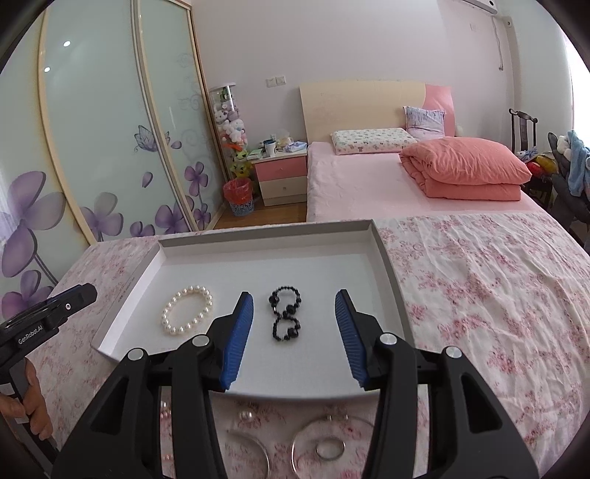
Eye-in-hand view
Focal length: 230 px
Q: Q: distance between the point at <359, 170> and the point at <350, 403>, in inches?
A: Just about 53.1 in.
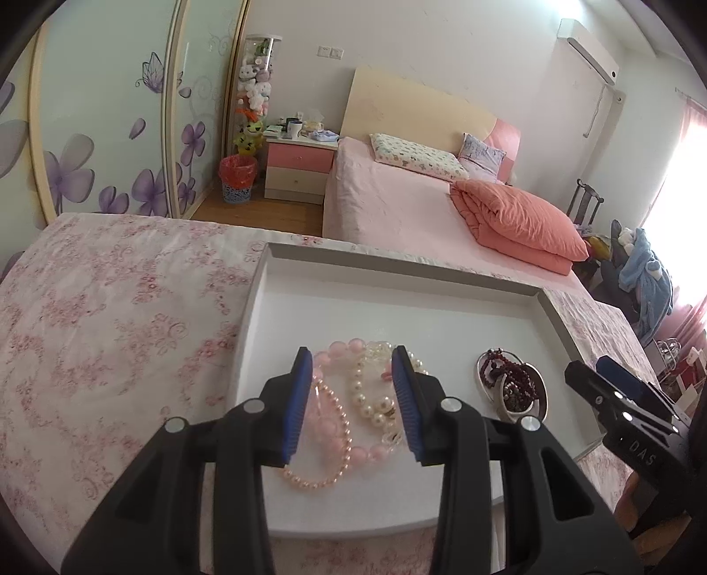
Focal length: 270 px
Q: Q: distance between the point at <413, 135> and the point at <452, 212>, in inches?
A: Just about 36.7 in.
